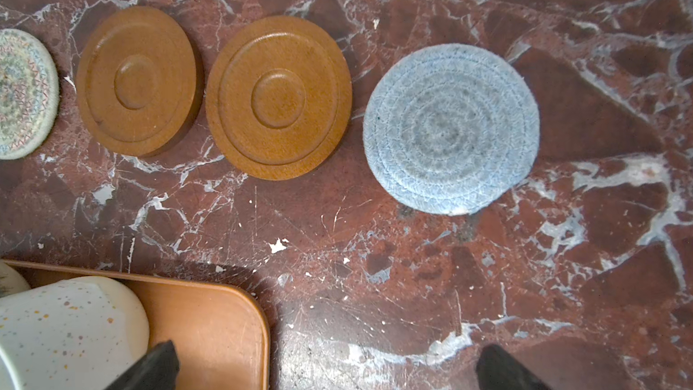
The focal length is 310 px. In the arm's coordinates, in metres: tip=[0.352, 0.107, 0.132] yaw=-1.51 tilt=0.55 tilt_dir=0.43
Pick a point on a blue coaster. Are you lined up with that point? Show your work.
Blue coaster: pixel (452, 129)
Spot straight below the gripper: (356, 266)
Error right in the image ≈ 0.062 m
Error up in the image ≈ 0.087 m
Image right, in the arm's axes = (cos(yaw), sin(yaw)) = (cos(-1.51), sin(-1.51)) = (0.061, -0.998)
Image up, in the arm's axes = (-sin(yaw), cos(yaw)) = (0.998, 0.061)
Move = error right × image right + error up × image up = 0.062 × (0.061, -0.998) + 0.087 × (0.998, 0.061) = (0.091, -0.057) m
Goal = tip + move = (0.352, 0.107) + (0.091, -0.057) = (0.443, 0.050) m
Distance to move = √(0.091² + (-0.057)²) = 0.107 m
Lined up (within 0.02 m)? 0.107 ≥ 0.02, so no
